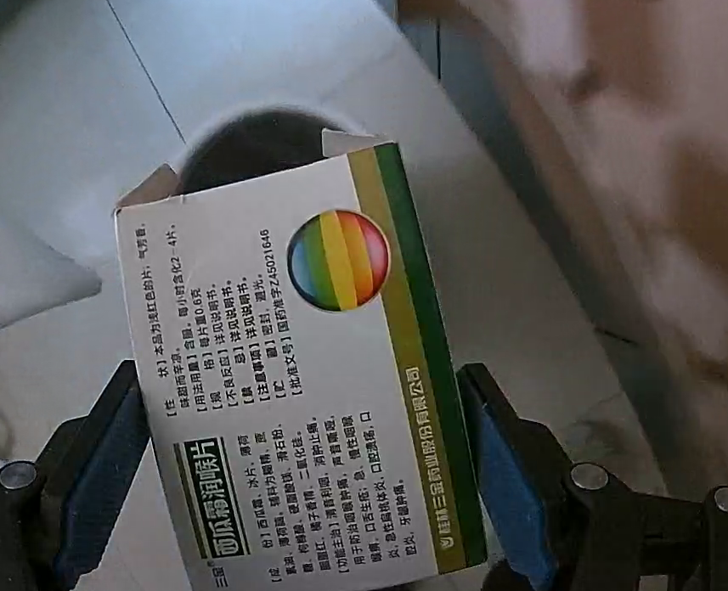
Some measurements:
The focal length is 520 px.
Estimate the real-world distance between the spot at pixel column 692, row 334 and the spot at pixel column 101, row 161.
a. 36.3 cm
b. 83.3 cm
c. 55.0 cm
b. 83.3 cm
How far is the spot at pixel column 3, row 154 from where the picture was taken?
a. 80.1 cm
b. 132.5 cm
a. 80.1 cm
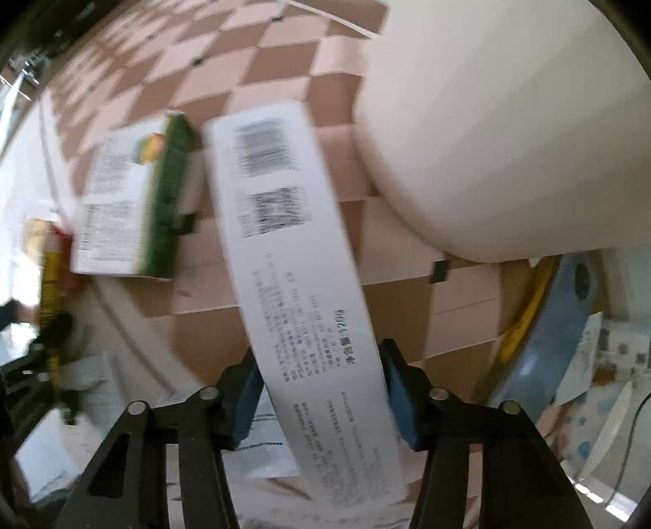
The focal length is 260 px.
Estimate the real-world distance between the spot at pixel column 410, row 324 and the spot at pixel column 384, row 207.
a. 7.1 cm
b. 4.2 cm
a. 7.1 cm
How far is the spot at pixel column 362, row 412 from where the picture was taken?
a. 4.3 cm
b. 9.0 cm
b. 9.0 cm
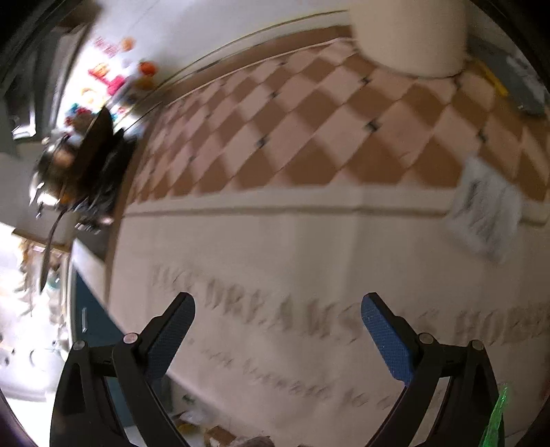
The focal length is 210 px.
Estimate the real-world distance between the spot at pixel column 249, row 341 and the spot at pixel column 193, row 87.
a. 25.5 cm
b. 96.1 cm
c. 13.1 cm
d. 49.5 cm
d. 49.5 cm
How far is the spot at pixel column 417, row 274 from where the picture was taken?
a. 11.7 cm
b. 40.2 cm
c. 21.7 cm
a. 11.7 cm
